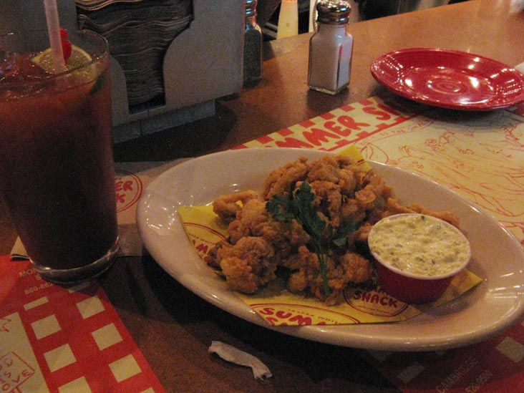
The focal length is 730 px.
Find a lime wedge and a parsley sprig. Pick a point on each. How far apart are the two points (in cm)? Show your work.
Lime wedge: pixel (71, 63), depth ≈ 49.6 cm
Parsley sprig: pixel (310, 223), depth ≈ 50.0 cm
Difference in the image plane ≈ 19.6 cm
Depth difference = 50.0 - 49.6 = 0.4 cm
Total distance = √(difference in the image plane² + depth difference²) = √(19.6² + 0.4²) = 19.6 cm
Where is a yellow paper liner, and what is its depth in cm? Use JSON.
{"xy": [311, 307], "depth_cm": 48.4}
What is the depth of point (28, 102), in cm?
46.5
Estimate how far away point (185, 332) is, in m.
0.493
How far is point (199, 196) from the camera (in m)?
0.607
